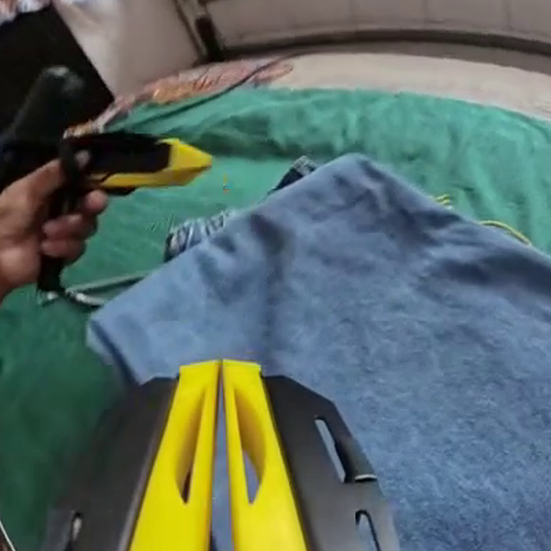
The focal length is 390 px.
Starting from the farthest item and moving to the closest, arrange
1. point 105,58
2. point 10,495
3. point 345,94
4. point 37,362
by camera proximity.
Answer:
1. point 105,58
2. point 345,94
3. point 37,362
4. point 10,495

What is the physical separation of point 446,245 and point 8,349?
643 mm

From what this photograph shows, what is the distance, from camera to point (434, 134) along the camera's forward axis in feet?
1.821

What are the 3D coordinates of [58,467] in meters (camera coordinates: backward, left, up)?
(-0.356, 0.249, -0.210)

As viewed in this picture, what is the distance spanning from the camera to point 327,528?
63 millimetres

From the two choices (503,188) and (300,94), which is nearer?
(503,188)

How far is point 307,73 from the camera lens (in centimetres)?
91.0

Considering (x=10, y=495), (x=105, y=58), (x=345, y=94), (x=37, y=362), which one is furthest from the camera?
(x=105, y=58)

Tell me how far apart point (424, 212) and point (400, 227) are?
29 mm

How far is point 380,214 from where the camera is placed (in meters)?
0.384

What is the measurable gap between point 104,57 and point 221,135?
37.77 inches

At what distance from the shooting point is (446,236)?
359mm

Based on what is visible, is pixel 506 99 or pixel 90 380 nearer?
pixel 90 380

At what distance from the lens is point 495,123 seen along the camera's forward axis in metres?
0.539

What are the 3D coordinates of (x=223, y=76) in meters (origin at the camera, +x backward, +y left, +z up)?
(-1.030, 0.128, 0.560)

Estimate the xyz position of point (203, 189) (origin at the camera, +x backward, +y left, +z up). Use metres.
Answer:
(-0.664, 0.121, 0.151)

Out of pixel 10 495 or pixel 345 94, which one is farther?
pixel 345 94

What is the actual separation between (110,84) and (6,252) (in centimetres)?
137.2

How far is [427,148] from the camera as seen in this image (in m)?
0.541

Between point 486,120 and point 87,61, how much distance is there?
1.339 meters

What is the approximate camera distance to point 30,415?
423 mm

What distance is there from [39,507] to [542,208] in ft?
2.260

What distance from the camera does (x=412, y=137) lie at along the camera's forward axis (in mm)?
567
